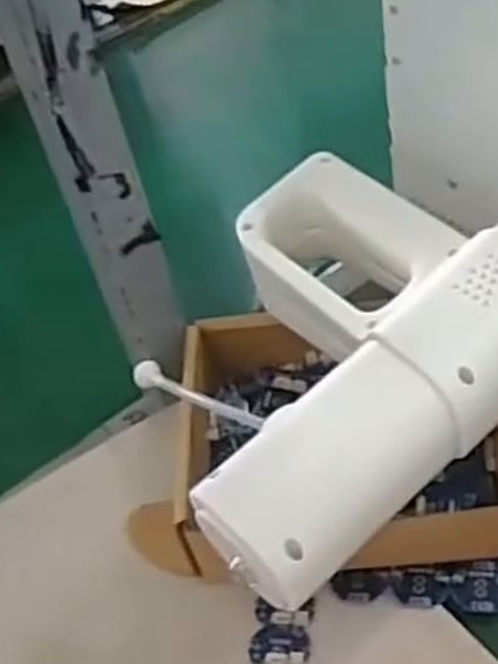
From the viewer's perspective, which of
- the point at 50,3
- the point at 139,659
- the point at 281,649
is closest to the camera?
the point at 50,3

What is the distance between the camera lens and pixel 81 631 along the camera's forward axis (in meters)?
0.494

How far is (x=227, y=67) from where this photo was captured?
1.267m

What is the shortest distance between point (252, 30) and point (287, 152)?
0.172 m

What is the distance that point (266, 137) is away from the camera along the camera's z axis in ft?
4.336

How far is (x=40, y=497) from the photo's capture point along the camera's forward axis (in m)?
0.528

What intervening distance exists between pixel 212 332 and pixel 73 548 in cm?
14.2

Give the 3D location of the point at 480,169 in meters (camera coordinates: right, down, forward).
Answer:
(0.133, -0.093, 0.521)

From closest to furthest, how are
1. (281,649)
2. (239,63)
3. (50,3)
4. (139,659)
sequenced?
(50,3) < (281,649) < (139,659) < (239,63)

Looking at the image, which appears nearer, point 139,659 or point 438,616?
point 438,616

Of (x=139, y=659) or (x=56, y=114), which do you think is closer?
(x=56, y=114)

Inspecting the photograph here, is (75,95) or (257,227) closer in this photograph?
(75,95)

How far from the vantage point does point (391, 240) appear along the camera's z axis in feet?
1.561

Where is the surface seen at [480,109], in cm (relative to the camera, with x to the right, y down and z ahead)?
(12.6, -12.1, 49.8)

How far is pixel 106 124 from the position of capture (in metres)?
0.438

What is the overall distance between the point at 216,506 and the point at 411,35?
0.286 meters

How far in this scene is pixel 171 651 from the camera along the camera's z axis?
19.82 inches

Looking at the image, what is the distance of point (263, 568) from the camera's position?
0.363 meters

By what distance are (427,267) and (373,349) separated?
0.067m

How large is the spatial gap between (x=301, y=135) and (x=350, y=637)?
101.3 cm

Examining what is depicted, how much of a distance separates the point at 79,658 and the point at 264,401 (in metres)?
0.165

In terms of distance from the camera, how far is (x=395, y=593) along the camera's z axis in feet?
1.476

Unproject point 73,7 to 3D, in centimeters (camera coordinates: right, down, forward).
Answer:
(-7.1, -13.3, 39.7)
